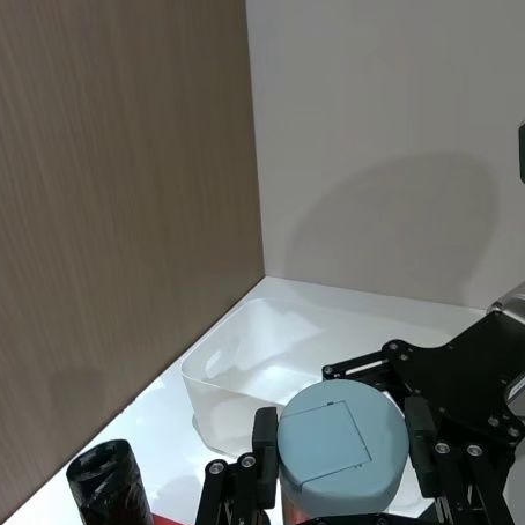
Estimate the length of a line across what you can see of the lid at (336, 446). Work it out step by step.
True span ≈ 4.7 cm
Opposite edges: (279, 451), (407, 442)
Span in the image = √((407 − 279)² + (451 − 442)²) = 128 px
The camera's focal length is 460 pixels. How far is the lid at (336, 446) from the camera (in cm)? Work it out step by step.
Depth = focal length × true span ÷ span in the image = 460 × 4.7 ÷ 128 = 16.9 cm
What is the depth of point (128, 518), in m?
0.346
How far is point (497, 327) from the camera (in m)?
0.284
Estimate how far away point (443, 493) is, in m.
0.147
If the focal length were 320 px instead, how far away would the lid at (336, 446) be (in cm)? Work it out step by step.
Depth = focal length × true span ÷ span in the image = 320 × 4.7 ÷ 128 = 11.8 cm
